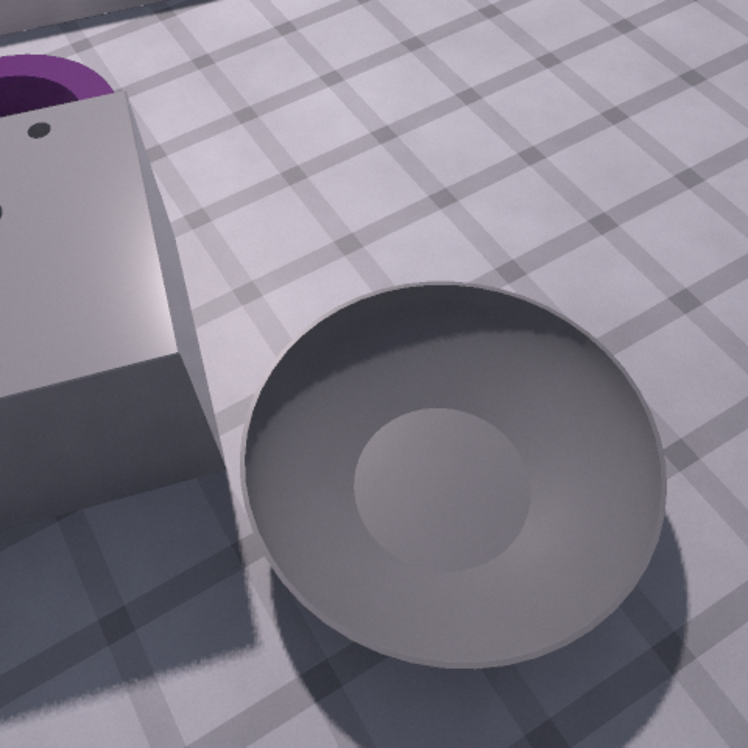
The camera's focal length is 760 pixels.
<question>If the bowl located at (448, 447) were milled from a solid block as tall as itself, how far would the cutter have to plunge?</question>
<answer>Around 0.029 metres.</answer>
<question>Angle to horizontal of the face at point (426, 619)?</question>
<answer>Around 35 degrees.</answer>
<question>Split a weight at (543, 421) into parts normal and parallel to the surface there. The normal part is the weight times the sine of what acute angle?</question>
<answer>Around 60 degrees.</answer>
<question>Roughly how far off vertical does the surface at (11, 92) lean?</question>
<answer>Around 0 degrees.</answer>
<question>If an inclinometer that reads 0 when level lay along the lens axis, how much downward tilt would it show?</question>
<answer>Around 59 degrees.</answer>
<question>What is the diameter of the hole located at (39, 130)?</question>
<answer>Around 0.008 metres.</answer>
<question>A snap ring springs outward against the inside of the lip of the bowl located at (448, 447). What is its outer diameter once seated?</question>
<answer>Around 0.125 metres.</answer>
